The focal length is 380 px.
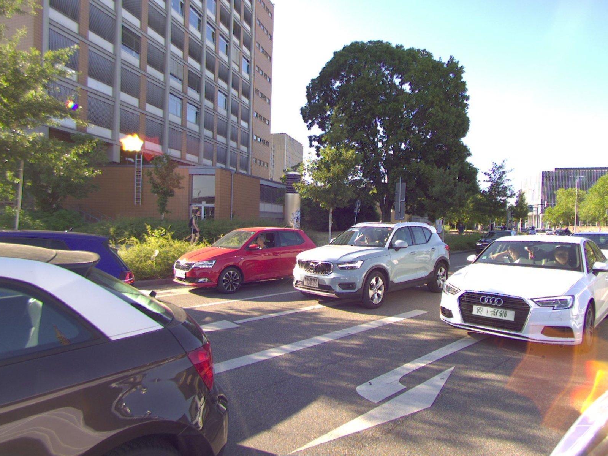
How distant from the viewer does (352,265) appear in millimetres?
7023

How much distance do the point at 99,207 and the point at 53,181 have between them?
600 centimetres

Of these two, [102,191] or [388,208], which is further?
[388,208]

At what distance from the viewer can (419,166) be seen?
3081cm

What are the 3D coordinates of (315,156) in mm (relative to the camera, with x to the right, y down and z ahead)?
(494, -2798, 15306)

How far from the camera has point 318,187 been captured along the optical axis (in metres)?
15.2

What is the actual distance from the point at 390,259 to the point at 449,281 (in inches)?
75.0

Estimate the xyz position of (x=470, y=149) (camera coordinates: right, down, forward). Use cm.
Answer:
(1509, -684, 3448)

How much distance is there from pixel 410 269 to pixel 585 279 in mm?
3438

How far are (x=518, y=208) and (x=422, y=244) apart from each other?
46.9 metres

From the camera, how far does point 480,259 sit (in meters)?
6.37

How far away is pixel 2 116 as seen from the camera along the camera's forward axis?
775 cm

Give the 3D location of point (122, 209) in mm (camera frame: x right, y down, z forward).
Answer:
(-13886, -1353, 28557)

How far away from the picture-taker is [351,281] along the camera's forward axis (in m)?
6.83

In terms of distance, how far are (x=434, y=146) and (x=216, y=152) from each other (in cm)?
2849

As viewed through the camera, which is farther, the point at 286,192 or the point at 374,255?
the point at 286,192

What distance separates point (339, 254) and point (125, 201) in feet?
84.9

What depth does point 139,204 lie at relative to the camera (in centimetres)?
2830

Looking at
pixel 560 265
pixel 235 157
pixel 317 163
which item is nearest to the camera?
pixel 560 265

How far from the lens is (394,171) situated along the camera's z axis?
106 feet

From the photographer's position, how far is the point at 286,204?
22.5m

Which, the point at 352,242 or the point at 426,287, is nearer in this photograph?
the point at 352,242

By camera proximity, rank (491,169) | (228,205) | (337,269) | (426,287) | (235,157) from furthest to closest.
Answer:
(235,157) > (491,169) > (228,205) > (426,287) > (337,269)
